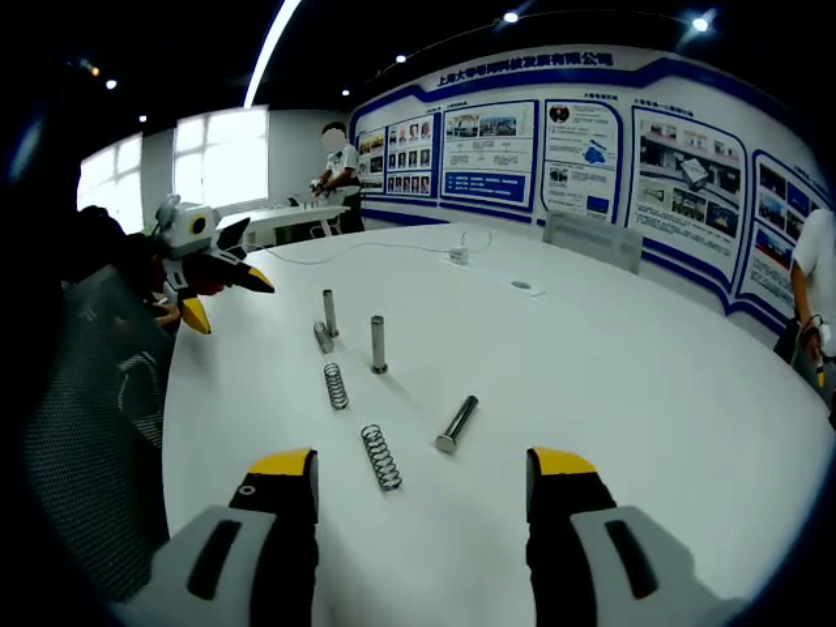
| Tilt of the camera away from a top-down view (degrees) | 63° |
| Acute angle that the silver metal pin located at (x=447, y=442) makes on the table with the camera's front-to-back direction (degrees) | 33° |
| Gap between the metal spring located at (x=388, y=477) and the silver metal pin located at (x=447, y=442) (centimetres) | 3.2 centimetres |
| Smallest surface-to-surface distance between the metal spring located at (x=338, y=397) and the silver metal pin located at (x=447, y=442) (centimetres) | 8.5 centimetres |
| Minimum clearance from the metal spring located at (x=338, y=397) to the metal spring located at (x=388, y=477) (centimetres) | 3.1 centimetres |
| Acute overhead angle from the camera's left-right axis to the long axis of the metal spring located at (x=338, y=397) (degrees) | 66° |
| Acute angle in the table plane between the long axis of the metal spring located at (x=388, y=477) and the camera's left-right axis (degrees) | 68° |
